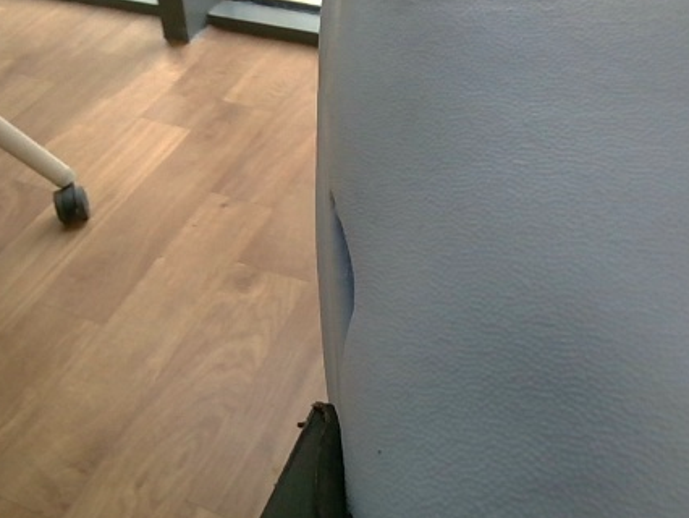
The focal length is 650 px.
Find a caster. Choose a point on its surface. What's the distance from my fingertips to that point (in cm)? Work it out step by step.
Where the fingertips would meet: pixel (345, 424), depth ≈ 10.2 cm
Caster: pixel (68, 201), depth ≈ 93.3 cm
Forward = object depth − fingertip depth = 93.3 − 10.2 = 83.1 cm
Right of the fingertips ≈ -32.9 cm
Down from the fingertips ≈ -14.7 cm
Straight-line distance = √(forward² + right² + down²) = √(83.1² + (-32.9)² + (-14.7)²) = 90.6 cm
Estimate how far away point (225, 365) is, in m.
0.755
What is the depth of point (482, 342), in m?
0.067
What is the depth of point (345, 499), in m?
0.071
